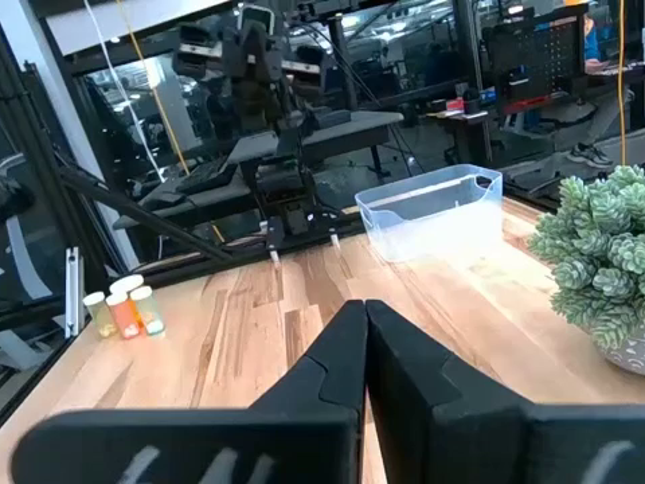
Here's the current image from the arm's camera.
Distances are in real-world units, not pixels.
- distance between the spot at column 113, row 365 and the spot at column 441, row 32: 11.9 feet
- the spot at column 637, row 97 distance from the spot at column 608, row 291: 13.5 feet
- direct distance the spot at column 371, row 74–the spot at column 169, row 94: 5.4 feet
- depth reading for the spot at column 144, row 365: 1.7 feet
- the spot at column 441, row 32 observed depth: 11.3 feet
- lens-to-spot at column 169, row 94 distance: 11.4 feet
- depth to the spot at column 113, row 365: 1.7 feet
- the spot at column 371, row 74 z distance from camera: 11.5 feet
